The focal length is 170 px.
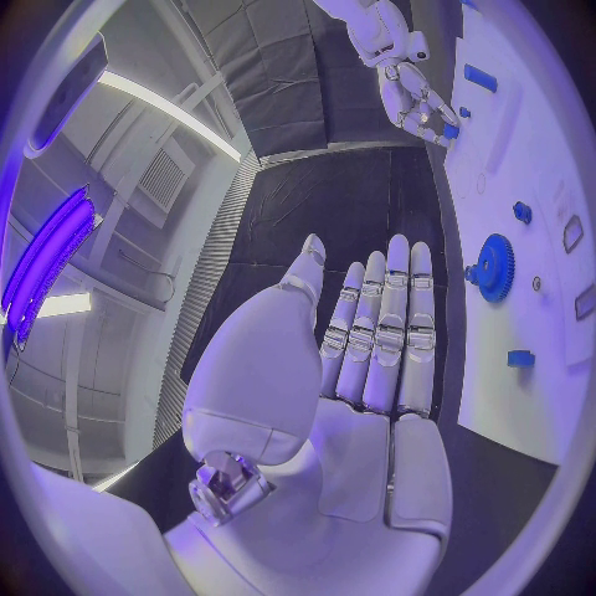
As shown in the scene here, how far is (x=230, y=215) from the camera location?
1.315 m

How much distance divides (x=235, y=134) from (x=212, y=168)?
2.127 feet

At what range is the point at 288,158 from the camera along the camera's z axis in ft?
3.846

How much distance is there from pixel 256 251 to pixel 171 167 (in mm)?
1786

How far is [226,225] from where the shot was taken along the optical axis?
1.299 meters

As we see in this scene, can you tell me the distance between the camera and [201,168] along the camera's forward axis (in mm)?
1866

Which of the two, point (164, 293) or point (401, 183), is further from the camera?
point (164, 293)

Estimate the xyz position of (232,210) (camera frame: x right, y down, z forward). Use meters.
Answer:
(-0.587, -0.614, 1.320)

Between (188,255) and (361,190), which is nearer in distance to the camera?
(361,190)

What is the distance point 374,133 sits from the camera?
0.922m

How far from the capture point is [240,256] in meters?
1.061

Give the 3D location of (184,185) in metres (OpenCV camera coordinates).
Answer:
(-1.529, -1.194, 1.729)

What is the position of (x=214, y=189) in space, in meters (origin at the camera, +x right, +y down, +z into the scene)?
(-1.014, -1.029, 1.676)

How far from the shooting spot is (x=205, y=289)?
47.04 inches

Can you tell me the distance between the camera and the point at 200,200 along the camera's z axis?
1729 millimetres

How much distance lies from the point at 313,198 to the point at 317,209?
0.087 m

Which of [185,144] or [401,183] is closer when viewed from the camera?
[401,183]

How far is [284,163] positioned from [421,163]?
972mm

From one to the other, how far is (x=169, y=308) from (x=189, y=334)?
1.793 ft

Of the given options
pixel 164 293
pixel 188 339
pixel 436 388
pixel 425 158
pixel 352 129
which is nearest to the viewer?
pixel 436 388

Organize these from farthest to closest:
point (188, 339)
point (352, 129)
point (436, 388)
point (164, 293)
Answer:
point (164, 293) > point (188, 339) > point (352, 129) > point (436, 388)

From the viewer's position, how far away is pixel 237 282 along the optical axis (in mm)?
1006

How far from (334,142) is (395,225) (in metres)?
0.771
